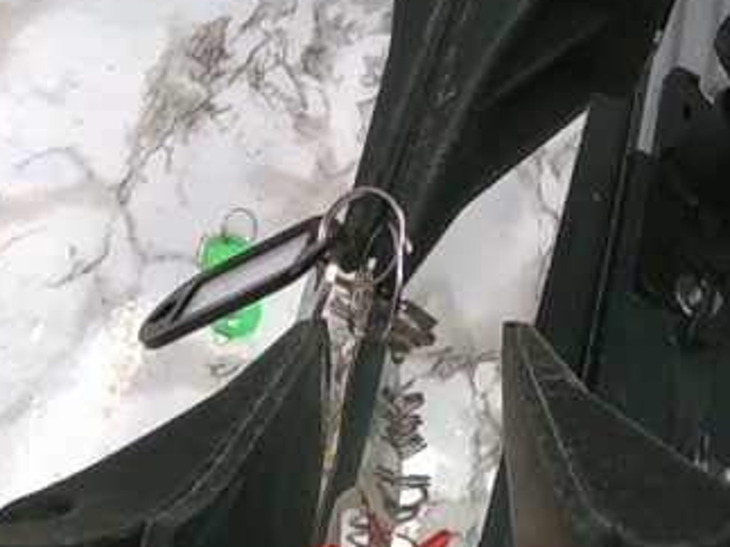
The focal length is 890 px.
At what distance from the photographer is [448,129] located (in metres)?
0.16

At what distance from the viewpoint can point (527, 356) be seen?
4.89 inches

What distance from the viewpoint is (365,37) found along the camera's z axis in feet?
1.64

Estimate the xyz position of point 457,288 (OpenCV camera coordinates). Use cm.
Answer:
(4.5, 0.7, 42.6)

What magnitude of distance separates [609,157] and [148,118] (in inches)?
10.33

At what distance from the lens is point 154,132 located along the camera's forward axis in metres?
0.42

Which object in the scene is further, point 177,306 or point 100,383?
point 100,383

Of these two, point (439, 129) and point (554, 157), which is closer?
point (439, 129)

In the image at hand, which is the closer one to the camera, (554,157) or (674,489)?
(674,489)

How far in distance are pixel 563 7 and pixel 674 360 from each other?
29.8 centimetres

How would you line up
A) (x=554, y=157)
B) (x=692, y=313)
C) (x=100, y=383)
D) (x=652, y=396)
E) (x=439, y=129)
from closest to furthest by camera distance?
(x=439, y=129) → (x=100, y=383) → (x=652, y=396) → (x=692, y=313) → (x=554, y=157)

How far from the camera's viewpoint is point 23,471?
1.065 feet

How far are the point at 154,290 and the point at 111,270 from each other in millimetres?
19

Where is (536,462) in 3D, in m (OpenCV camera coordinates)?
(0.018, 0.019, 0.091)

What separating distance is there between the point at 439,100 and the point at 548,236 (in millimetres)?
312

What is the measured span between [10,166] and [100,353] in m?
0.10

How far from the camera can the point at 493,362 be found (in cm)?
41.0

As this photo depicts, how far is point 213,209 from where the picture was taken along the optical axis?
1.333 feet

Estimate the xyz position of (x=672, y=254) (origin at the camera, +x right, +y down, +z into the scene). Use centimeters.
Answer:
(17.0, -1.1, 47.5)

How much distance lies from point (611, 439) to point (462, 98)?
0.281 feet

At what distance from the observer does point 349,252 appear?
0.544 ft

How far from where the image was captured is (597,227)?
1.577 feet

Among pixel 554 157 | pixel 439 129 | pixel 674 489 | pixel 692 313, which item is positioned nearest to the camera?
pixel 674 489
